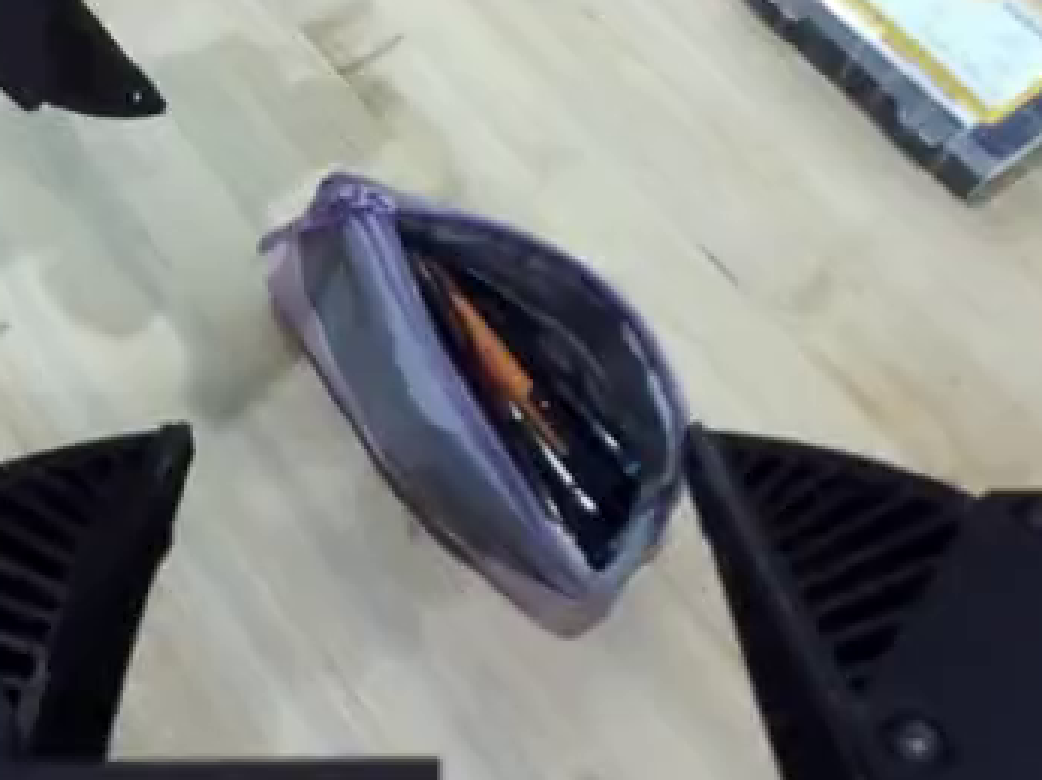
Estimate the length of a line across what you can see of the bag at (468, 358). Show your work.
Real size ≈ 20.6 cm
Opposite edges: (314, 204), (655, 545)
Size in pixels = √((655 − 314)² + (545 − 204)²) = 482 px
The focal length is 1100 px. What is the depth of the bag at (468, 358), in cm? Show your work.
Distance = focal length × real size / size in pixels = 1100 × 20.6 / 482 = 47.0 cm
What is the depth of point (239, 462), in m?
0.504
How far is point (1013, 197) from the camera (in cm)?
59.8
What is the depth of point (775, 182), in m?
0.593
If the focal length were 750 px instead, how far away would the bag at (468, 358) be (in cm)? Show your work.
Distance = focal length × real size / size in pixels = 750 × 20.6 / 482 = 32.1 cm
